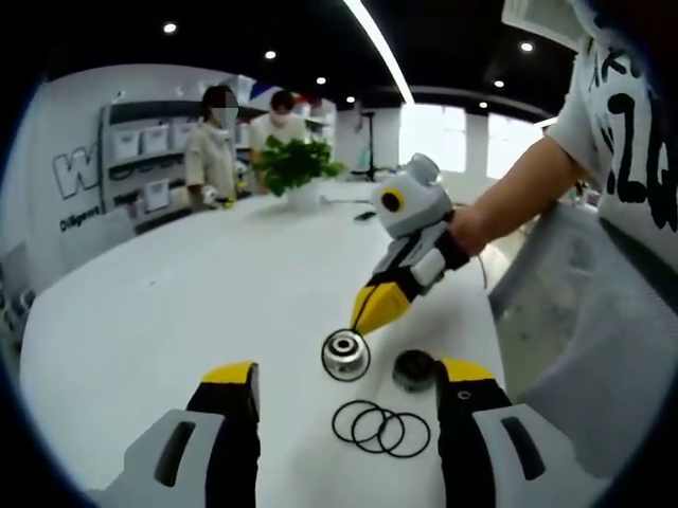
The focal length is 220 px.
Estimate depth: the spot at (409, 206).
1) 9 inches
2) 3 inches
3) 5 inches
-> 1
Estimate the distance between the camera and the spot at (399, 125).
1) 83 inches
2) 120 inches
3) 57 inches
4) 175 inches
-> 4
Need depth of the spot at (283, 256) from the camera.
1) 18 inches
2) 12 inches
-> 1
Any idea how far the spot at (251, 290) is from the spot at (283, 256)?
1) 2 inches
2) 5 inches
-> 2
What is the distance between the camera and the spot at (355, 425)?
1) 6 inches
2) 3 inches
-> 1
